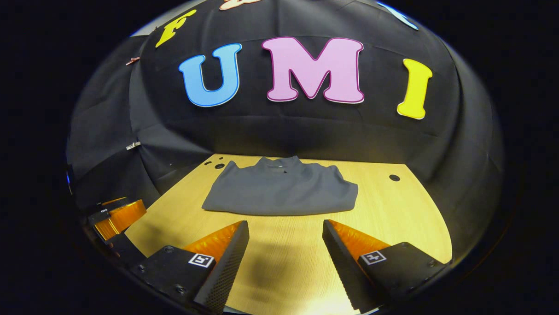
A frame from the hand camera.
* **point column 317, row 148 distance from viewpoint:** 67.2 centimeters
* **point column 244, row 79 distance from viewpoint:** 48.5 centimeters
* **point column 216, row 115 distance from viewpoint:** 62.3 centimeters
